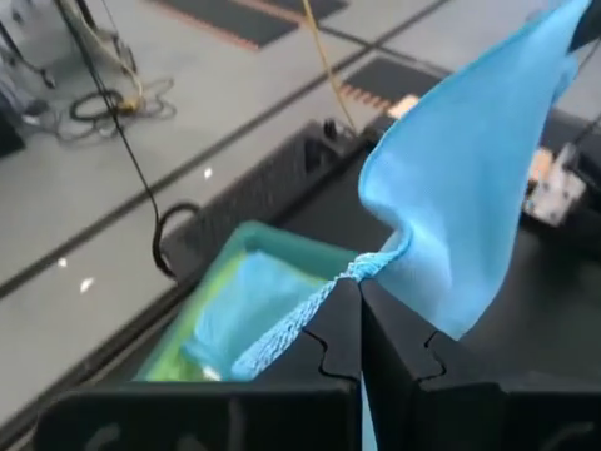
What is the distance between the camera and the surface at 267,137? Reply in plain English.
The z-distance from the camera to the surface at 267,137 is 217.5 centimetres.

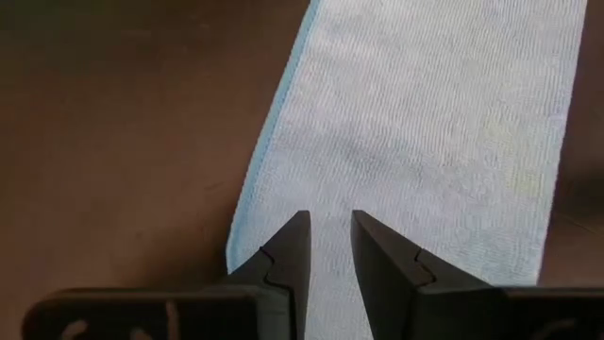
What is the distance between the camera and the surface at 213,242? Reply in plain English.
The z-distance from the camera to the surface at 213,242 is 13.4 centimetres.

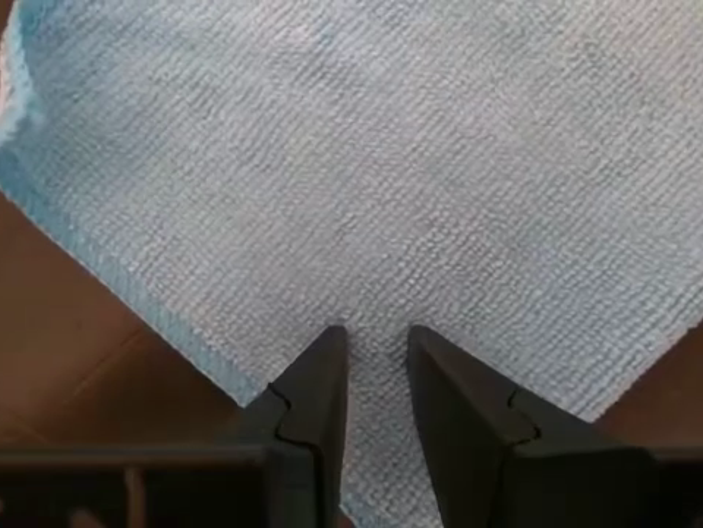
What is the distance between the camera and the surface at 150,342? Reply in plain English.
The z-distance from the camera to the surface at 150,342 is 10.0 centimetres.

